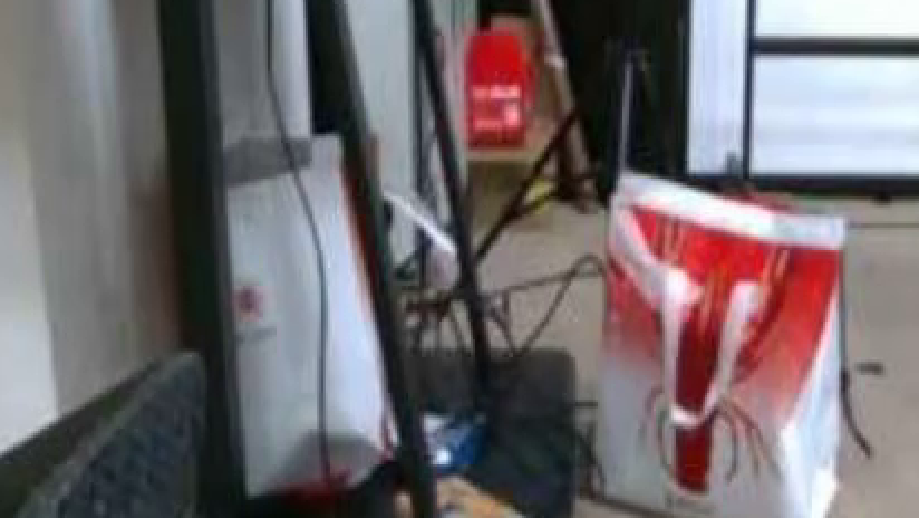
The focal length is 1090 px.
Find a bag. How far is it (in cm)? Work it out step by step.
Pixel: (717, 436)
Edges: (603, 357), (837, 371)
Size in the image = √((837 − 603)² + (371 − 357)²) = 234 px
Real size ≈ 28.1 cm
Distance from the camera = focal length × real size ÷ size in the image = 1090 × 28.1 ÷ 234 = 130.9 cm
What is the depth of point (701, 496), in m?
1.328
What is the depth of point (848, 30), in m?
2.847
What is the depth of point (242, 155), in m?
1.105
